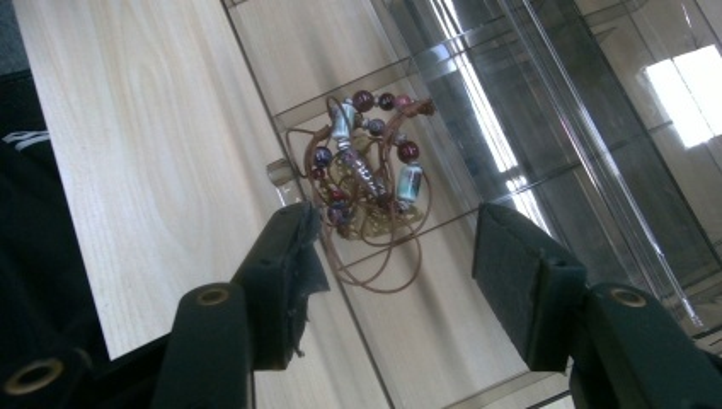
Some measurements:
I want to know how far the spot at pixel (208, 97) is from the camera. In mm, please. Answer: 239
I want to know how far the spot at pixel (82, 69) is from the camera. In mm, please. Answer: 237
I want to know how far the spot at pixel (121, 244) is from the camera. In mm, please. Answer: 220
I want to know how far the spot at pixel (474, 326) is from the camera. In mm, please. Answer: 225
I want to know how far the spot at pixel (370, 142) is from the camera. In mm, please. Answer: 163
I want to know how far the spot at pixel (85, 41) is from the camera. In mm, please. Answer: 240
